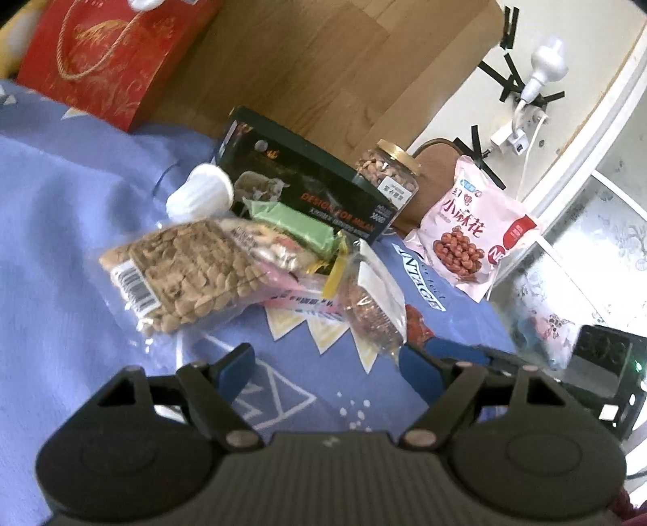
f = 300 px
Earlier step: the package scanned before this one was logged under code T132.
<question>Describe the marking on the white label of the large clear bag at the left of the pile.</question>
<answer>A black-and-white barcode</answer>
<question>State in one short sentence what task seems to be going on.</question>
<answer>A gripper appears to be picking up or sorting packaged snacks on a blue cloth.</answer>
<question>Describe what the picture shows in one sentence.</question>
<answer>A black two-fingered gripper faces a pile of snack packages, a jar and a dark box on a blue patterned cloth, with a red gift bag and a power outlet in the background.</answer>
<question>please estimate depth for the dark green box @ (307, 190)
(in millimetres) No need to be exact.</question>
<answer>277mm from the camera.</answer>
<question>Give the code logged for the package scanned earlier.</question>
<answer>T132</answer>
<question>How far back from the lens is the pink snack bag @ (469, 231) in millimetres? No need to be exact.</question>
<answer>Depth: 539mm.</answer>
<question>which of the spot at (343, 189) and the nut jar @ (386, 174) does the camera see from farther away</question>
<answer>I'd go with the nut jar @ (386, 174).</answer>
